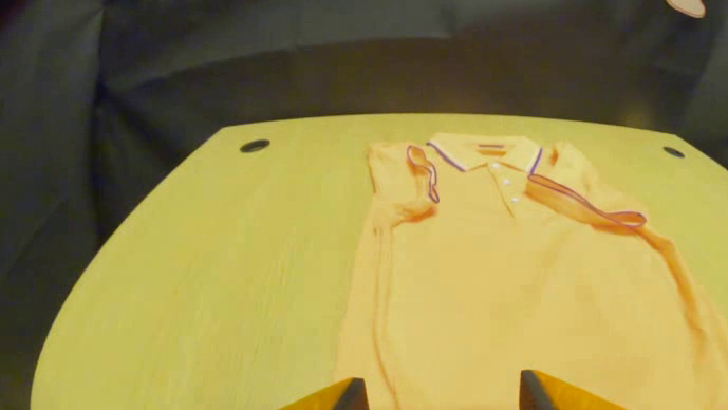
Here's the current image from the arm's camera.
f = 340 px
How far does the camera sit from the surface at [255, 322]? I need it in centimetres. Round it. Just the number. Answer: 25
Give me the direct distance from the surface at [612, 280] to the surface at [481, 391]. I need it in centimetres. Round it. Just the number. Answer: 17
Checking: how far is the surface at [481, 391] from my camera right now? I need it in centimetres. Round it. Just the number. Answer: 18
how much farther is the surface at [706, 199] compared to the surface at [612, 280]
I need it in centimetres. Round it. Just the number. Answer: 11
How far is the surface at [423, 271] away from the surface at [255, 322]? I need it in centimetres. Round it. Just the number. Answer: 15
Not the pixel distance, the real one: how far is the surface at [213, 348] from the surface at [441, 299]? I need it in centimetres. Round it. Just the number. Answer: 19
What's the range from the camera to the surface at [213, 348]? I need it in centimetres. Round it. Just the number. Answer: 23
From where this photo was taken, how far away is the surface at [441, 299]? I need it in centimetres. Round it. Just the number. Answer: 26
